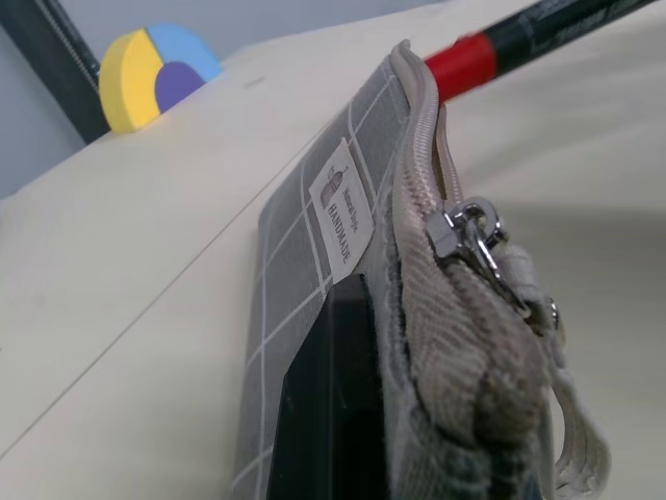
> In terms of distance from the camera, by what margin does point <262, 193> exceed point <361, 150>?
151 mm.
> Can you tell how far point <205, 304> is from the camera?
215 mm.
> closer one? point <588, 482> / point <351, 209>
Point <588, 482>.
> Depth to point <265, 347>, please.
153 mm.
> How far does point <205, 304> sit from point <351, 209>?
119 mm.
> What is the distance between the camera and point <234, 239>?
254 mm.
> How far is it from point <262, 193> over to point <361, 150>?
162 mm.
